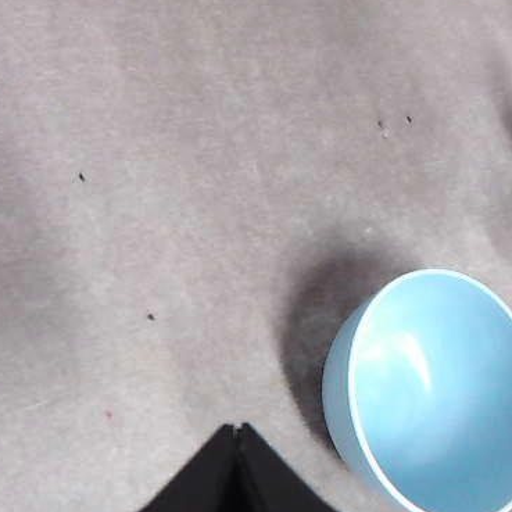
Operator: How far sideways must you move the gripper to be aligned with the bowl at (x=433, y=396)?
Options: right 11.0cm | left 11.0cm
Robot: right 11.0cm
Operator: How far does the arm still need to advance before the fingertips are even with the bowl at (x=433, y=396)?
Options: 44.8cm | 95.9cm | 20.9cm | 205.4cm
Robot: 20.9cm
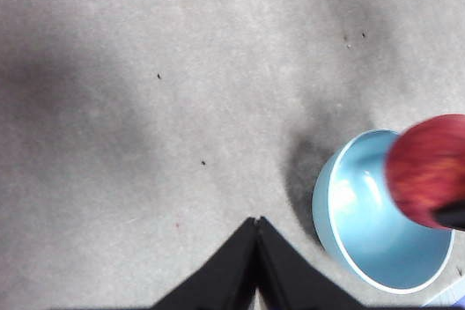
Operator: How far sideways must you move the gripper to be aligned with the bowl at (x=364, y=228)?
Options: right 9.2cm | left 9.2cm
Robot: right 9.2cm
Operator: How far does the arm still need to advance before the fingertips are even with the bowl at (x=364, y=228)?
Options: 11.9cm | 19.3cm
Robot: 19.3cm
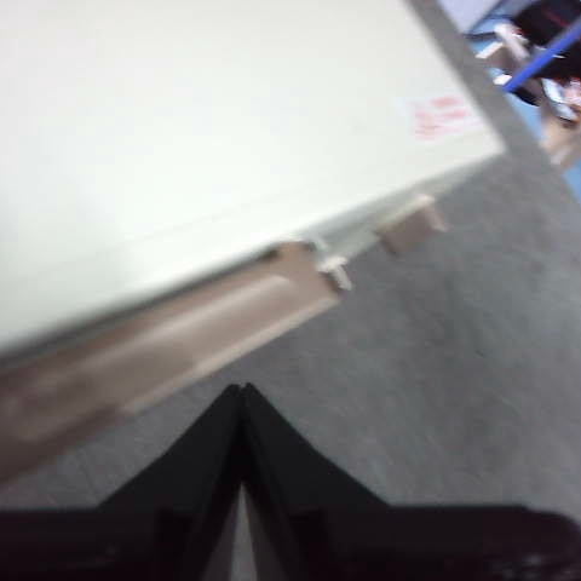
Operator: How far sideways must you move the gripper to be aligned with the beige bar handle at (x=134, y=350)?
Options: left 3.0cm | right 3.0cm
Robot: left 3.0cm
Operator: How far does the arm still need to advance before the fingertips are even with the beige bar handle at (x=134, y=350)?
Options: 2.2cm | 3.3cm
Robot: 3.3cm
